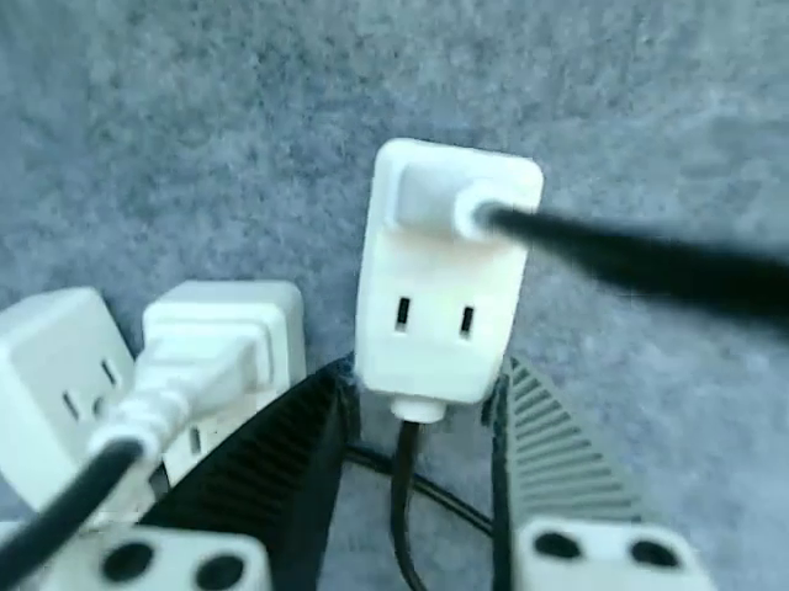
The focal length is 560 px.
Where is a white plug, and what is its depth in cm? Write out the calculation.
Position in the image: (439, 283)
Edges: (362, 273), (518, 297)
Span in pixels = √((518 − 362)² + (297 − 273)²) = 158 px
True span ≈ 2.8 cm
Depth = focal length × true span ÷ span in pixels = 560 × 2.8 ÷ 158 = 9.9 cm
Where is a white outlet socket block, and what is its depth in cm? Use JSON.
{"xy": [264, 310], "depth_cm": 10.9}
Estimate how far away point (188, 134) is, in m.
0.11
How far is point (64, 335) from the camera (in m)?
0.11
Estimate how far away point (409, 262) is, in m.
0.10
